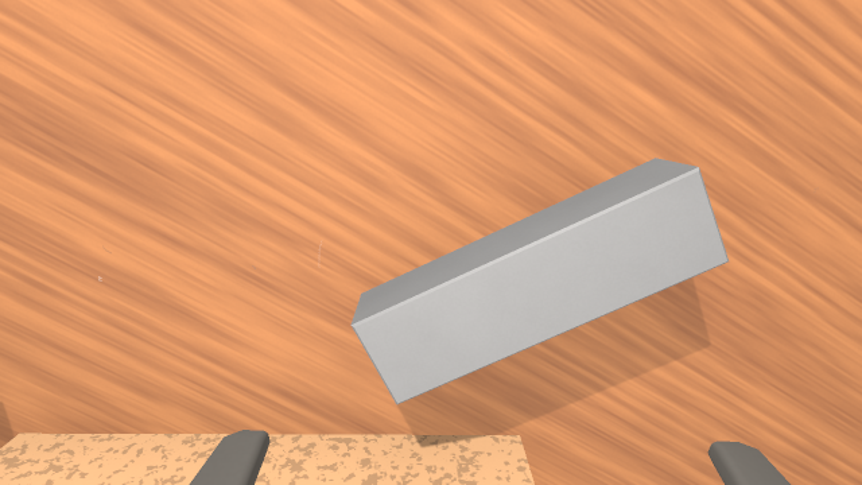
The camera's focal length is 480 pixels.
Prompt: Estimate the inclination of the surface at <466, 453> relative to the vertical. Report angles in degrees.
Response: 0 degrees

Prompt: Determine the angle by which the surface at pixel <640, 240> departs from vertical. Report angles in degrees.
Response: 90 degrees

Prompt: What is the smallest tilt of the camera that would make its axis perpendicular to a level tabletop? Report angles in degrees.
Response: 16 degrees

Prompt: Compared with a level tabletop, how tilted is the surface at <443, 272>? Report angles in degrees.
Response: 90 degrees

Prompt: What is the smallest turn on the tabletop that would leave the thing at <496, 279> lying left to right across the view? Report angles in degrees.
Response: 26 degrees

